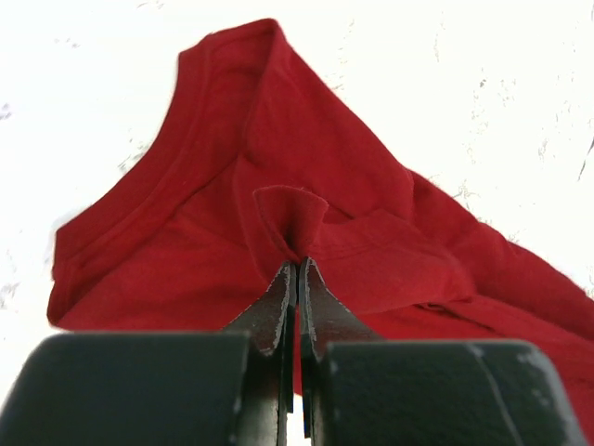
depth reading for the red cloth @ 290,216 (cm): 14.4
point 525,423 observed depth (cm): 2.9
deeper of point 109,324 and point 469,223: point 469,223
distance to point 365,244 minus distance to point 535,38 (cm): -10.0
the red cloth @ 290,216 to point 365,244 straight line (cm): 16.3
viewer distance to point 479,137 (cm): 36.9
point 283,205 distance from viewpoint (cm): 14.2
